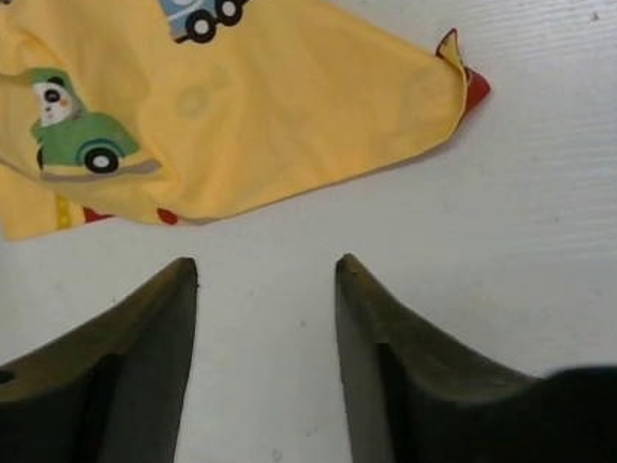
Prompt: From where this photo was taken, how far away is the point at (372, 342) in cm?
Response: 9.1 cm

Prompt: Tell me the distance from the viewpoint to the point at (195, 221). (Unit: cm)
Response: 33.3 cm

Prompt: Tell me the distance between the camera and the point at (15, 194). (Unit: cm)
Response: 38.3 cm

Prompt: How much is the distance from the point at (8, 336) to the point at (12, 391) in cm?
Response: 38.9 cm

Prompt: Camera distance of the point at (405, 15) in cm?
Response: 27.0 cm

Prompt: Of the two, the point at (586, 73) and the point at (8, 336), which is closest to the camera?
Response: the point at (586, 73)

Prompt: The point at (405, 15) to the point at (586, 73), how far in cm?
Response: 8.4 cm

Prompt: Estimate how far from the lens the point at (12, 391) is. (Unit: cm)
Response: 6.7 cm

